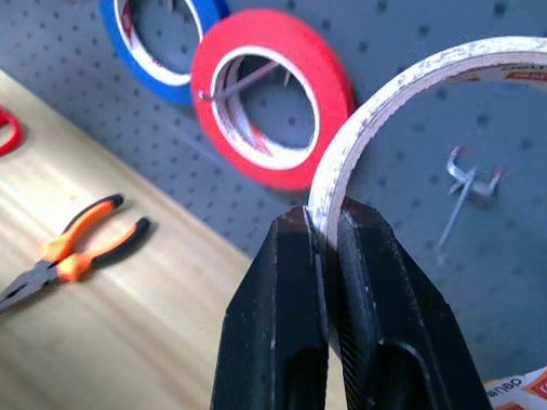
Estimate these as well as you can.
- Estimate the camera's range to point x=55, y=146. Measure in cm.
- 44.5cm.
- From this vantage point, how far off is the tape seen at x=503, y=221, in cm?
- 24.5cm.
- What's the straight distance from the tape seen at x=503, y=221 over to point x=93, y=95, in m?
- 0.381m.
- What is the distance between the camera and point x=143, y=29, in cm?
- 31.5cm.
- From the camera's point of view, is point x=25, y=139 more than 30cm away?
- Yes.
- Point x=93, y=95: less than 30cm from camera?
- No.
